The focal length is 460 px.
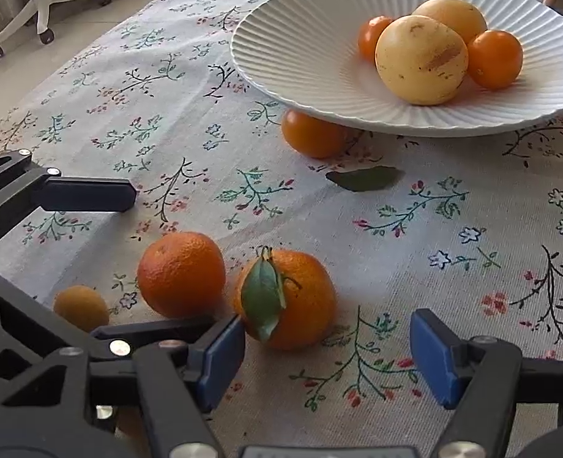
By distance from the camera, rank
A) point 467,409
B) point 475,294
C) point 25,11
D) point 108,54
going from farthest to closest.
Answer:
point 25,11 → point 108,54 → point 475,294 → point 467,409

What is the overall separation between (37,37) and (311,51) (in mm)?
1807

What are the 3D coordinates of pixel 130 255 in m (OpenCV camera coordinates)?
(-0.077, 0.014, 0.224)

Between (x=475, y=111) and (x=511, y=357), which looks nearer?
(x=511, y=357)

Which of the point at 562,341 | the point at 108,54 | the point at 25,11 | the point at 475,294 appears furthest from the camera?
the point at 25,11

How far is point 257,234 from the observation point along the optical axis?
0.707ft

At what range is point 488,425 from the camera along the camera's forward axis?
0.061 meters

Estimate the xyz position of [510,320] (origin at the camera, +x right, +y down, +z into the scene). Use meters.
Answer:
(0.086, 0.035, 0.155)

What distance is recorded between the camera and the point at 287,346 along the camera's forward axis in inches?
6.54

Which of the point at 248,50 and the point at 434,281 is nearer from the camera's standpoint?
the point at 434,281

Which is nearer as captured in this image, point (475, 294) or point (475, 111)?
point (475, 294)

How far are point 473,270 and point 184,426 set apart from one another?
14.2 cm

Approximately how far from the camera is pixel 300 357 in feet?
0.553

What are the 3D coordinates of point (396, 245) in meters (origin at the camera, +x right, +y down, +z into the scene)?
(0.049, 0.007, 0.192)

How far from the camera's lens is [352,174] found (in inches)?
8.88

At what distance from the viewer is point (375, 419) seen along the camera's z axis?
0.471 feet

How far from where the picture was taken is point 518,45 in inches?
8.14

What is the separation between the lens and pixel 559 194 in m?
0.182

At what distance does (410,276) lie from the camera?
17.8 centimetres

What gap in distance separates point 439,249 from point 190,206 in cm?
12.8

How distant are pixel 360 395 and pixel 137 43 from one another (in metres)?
0.372

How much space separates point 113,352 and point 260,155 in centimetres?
14.7

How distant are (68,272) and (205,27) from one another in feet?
0.853
